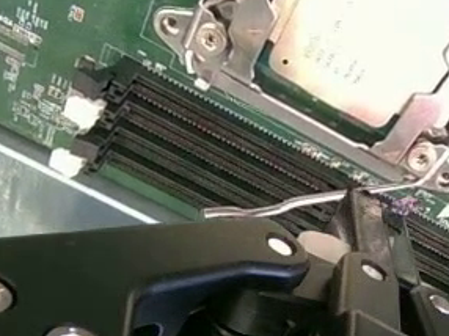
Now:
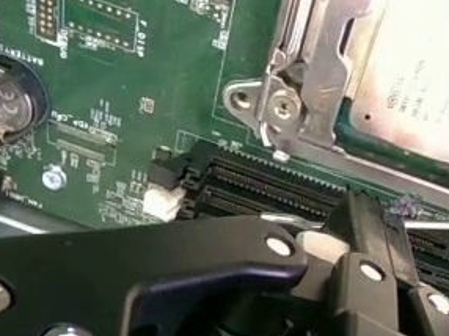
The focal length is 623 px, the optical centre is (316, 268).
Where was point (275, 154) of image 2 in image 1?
[196, 82]
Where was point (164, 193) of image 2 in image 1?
[85, 102]
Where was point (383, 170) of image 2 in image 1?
[292, 112]
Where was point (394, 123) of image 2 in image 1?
[308, 71]
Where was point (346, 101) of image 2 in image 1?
[268, 44]
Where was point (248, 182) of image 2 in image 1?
[167, 104]
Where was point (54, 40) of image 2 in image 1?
out of view
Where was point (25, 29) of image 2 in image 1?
out of view
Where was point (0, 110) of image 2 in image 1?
out of view
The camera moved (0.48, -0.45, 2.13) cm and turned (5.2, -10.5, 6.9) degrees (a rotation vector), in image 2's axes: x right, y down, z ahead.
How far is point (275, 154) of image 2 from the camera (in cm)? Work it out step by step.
In image 1: (196, 82)
Lens distortion: small
Corrected for the turn = (196, 82) rotated by (-5.2, 10.5, -6.9) degrees = (296, 154)
Disparity in x = 296 − 275 = 21 px
Pixels from centre = 296 − 316 = -20 px
Depth = (focal length × move right − pixels from centre × move ahead) / disparity = (623 × 0.48 − (-20) × 2.13) / 21 = (299.04 − (-42.6)) / 21 = 341.64 / 21 = 16.3 cm
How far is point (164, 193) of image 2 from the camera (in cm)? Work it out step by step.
In image 1: (85, 102)
Lens distortion: small
Corrected for the turn = (85, 102) rotated by (-5.2, 10.5, -6.9) degrees = (197, 188)
Disparity in x = 197 − 164 = 33 px
Pixels from centre = 197 − 316 = -119 px
Depth = (focal length × move right − pixels from centre × move ahead) / disparity = (623 × 0.48 − (-119) × 2.13) / 33 = (299.04 − (-253.47)) / 33 = 552.51 / 33 = 16.7 cm
